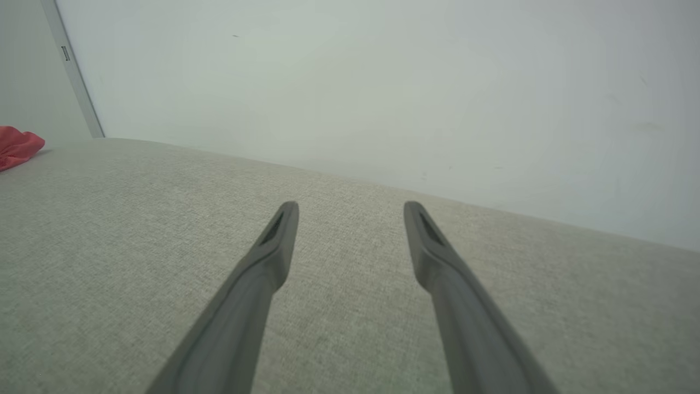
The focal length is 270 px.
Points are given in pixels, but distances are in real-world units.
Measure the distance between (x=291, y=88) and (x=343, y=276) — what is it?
16.81 inches

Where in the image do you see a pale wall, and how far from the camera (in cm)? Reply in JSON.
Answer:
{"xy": [382, 83], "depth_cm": 42.8}

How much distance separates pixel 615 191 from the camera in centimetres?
36.2

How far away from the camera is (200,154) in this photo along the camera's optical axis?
1.272 ft

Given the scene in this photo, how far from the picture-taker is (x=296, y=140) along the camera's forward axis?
1.776 ft

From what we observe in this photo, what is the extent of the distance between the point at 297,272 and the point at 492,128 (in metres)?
0.366

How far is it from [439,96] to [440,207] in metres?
0.227

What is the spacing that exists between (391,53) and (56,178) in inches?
18.09

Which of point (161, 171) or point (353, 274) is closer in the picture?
point (353, 274)

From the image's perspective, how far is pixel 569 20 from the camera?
0.310 m

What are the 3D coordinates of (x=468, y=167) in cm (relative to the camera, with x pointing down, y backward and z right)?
(-4.2, -43.1, 19.5)

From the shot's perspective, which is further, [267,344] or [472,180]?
[472,180]

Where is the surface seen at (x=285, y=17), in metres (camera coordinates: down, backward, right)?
(-0.298, -0.447, -0.107)

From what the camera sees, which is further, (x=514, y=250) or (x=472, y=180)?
(x=472, y=180)

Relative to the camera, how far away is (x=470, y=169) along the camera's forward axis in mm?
432

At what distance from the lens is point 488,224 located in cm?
22.6

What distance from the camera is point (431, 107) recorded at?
41.5 cm

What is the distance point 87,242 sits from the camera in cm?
18.4
